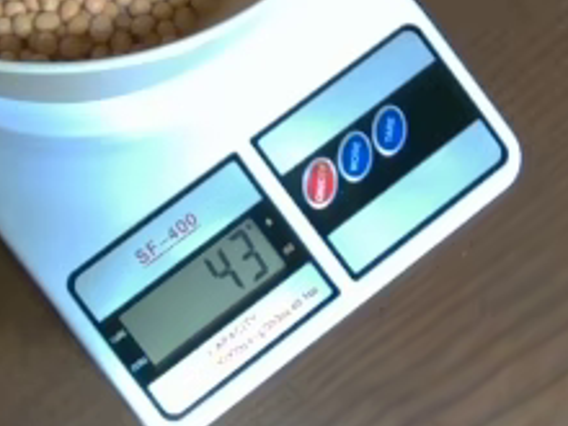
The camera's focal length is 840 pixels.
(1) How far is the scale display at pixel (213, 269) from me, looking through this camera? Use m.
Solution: Around 0.259 metres.
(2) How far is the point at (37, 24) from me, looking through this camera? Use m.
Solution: Around 0.236 metres.
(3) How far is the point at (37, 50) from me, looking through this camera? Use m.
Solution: Around 0.234 metres.
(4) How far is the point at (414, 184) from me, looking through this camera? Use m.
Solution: Around 0.283 metres.
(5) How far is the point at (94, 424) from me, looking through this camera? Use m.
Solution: Around 0.255 metres.
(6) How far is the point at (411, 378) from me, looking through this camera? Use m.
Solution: Around 0.282 metres.
